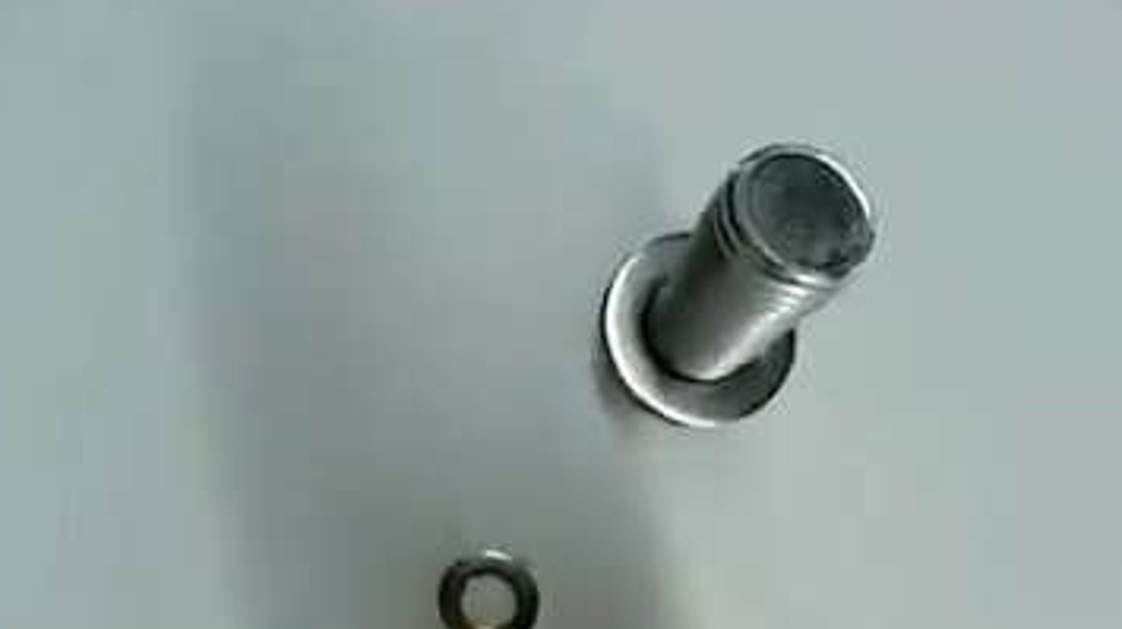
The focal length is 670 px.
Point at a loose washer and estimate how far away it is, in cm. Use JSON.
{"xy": [491, 598], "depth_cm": 12.4}
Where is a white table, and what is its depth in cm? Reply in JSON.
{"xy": [197, 128], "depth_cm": 13.7}
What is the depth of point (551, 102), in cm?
14.1
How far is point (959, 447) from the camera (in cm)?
13.3
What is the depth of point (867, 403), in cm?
13.3
